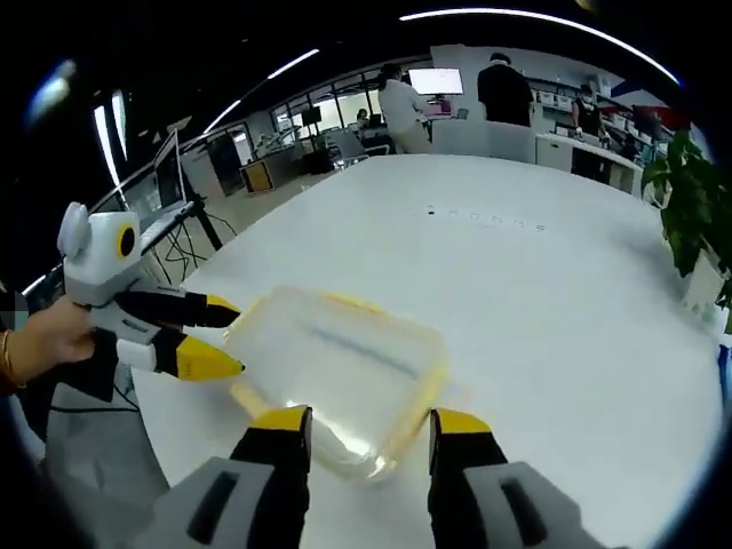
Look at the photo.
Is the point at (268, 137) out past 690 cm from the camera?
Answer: No
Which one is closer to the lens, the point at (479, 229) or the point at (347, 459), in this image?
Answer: The point at (347, 459)
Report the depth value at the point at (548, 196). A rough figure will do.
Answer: Approx. 44 cm
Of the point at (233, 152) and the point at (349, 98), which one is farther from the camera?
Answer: The point at (233, 152)
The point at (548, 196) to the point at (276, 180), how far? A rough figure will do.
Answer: Approx. 454 cm
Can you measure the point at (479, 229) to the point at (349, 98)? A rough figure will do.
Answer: Approx. 492 cm
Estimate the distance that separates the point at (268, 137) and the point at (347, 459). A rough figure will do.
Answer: Approx. 558 cm
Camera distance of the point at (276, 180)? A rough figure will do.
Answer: Approx. 394 cm
